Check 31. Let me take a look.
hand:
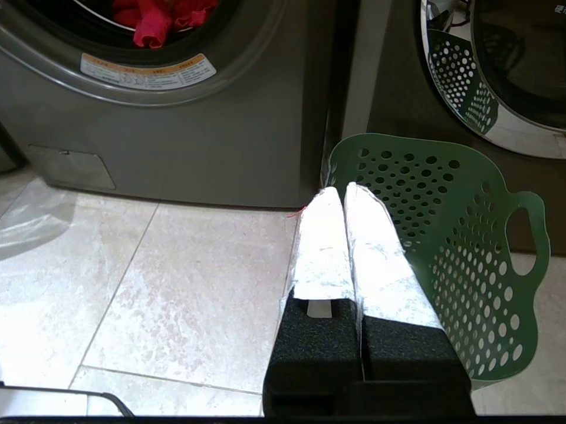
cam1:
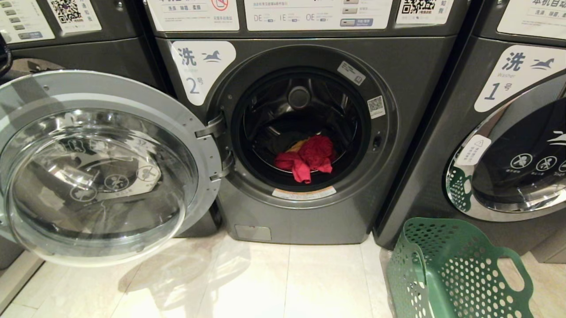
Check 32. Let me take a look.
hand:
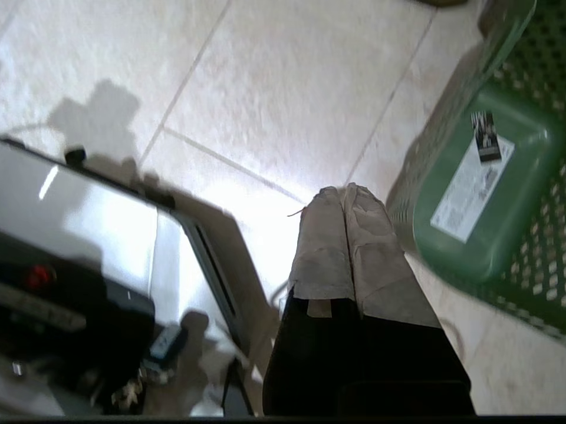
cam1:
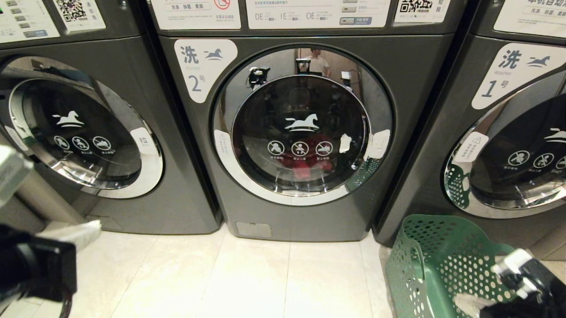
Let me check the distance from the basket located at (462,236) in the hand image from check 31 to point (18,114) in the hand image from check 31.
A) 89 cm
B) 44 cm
A
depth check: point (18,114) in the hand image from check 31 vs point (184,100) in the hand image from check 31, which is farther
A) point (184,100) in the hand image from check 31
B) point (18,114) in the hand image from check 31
B
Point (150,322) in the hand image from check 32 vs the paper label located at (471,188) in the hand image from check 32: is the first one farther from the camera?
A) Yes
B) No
B
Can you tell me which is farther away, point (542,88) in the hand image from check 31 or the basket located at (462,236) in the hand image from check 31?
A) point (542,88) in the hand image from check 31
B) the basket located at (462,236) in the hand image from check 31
B
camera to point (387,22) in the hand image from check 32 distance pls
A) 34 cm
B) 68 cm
B
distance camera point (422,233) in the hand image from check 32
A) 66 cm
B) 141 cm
A
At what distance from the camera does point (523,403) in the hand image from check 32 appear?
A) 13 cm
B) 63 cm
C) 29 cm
B
